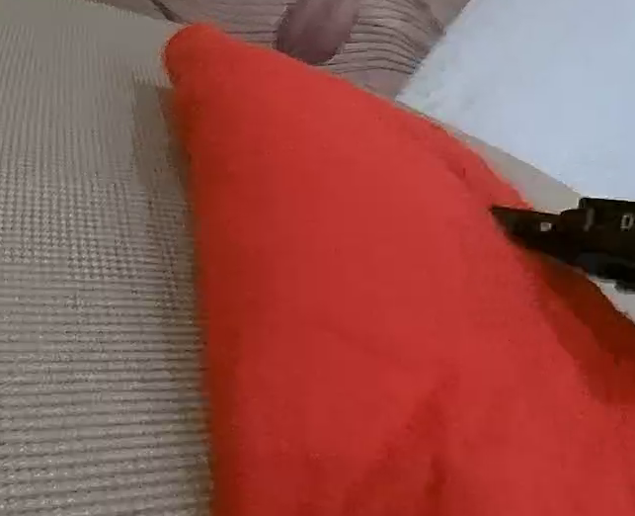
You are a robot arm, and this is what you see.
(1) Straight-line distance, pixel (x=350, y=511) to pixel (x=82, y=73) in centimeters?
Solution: 25.1 centimeters
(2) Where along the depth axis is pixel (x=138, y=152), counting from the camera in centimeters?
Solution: 24.7 centimeters
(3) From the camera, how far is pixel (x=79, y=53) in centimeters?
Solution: 29.8 centimeters
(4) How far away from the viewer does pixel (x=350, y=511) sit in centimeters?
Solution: 12.7 centimeters
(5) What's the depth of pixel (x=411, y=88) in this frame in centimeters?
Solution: 51.0 centimeters
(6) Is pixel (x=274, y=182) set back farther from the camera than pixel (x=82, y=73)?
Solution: no
